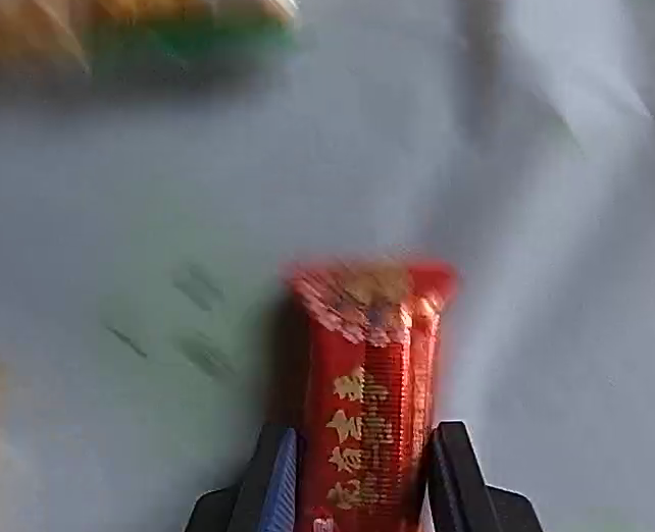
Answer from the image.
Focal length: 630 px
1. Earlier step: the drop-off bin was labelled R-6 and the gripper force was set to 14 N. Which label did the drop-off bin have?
The drop-off bin was labelled R-6.
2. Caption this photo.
Gripper closing around a red packet
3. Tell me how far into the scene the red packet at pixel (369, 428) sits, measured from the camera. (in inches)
4.2
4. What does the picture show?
A black gripper holds its jaws around a shiny red packet with gold characters, above a pale, wrinkled surface with part of another colourful item at the top left.
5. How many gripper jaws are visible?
Two
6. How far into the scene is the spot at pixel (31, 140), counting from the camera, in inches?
6.0
